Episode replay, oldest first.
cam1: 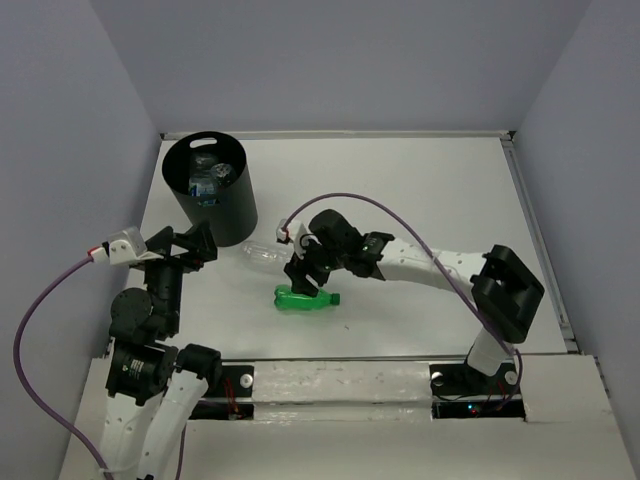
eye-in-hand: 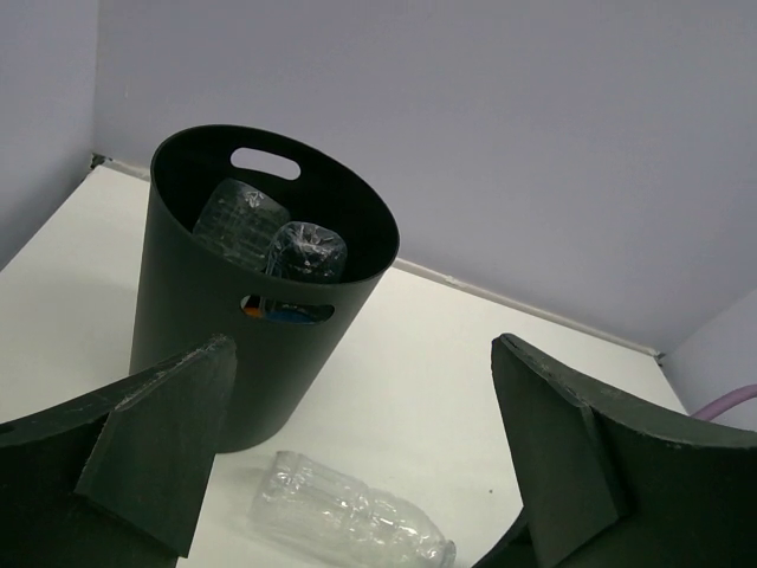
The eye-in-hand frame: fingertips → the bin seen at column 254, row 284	6 inches
